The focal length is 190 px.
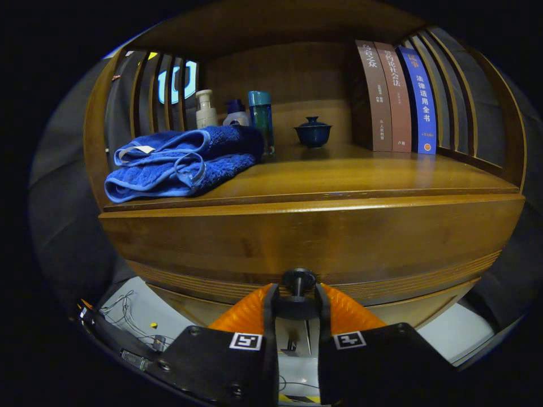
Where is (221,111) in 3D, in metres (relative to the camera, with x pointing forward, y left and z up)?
(0.431, 0.145, 0.285)

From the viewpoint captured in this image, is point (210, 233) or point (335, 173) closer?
point (210, 233)

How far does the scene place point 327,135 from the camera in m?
0.318

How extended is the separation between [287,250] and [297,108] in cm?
40.9

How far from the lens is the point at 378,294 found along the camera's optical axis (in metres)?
0.121

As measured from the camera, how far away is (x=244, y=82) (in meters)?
0.380

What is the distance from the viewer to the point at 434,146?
0.697ft

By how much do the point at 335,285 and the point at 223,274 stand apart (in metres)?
0.097

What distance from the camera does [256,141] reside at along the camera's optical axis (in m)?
0.257

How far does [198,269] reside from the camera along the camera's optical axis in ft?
0.507

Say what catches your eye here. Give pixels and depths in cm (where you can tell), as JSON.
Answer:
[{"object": "cream pump bottle", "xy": [206, 109], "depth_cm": 31.6}, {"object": "folded blue terry towel", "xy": [181, 164], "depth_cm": 14.4}, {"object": "tall teal see-through bottle", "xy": [261, 118]}, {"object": "small dark round drawer knob", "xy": [298, 278], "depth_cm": 12.6}, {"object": "brown wooden cabinet", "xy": [311, 237], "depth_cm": 11.6}, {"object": "dark blue cap", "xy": [235, 105], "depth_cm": 32.4}]

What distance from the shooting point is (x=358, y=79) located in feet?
0.787

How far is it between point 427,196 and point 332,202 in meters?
0.073

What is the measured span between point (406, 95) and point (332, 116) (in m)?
0.208

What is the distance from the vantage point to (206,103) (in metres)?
0.313

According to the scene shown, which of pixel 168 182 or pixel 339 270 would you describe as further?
pixel 168 182

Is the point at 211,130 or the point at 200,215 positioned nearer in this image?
the point at 200,215

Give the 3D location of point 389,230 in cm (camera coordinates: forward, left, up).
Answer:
(10.2, -7.7, -2.0)
